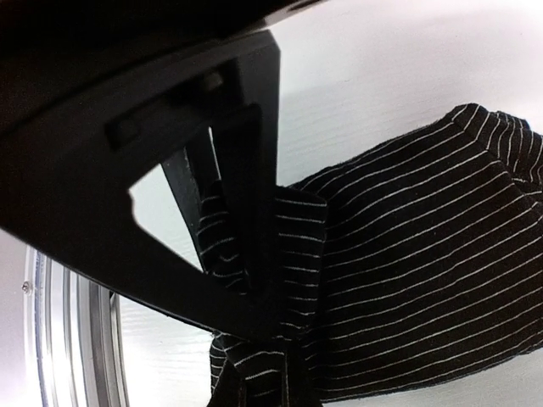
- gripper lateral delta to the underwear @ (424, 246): 5.5 cm to the right
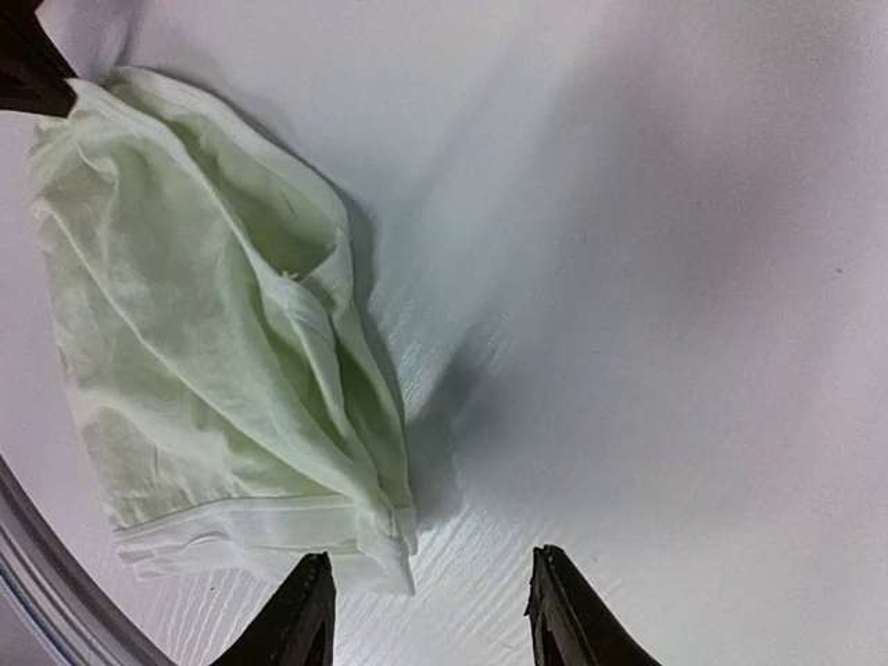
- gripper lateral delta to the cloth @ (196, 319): 7.1 cm to the left
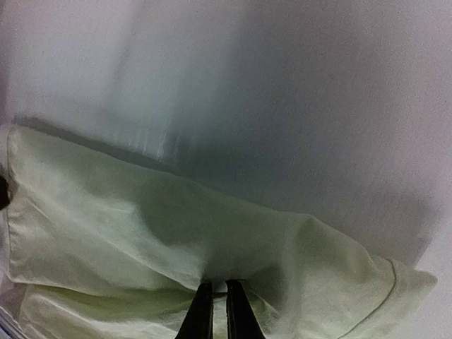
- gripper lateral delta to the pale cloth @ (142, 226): 3.0 cm to the left
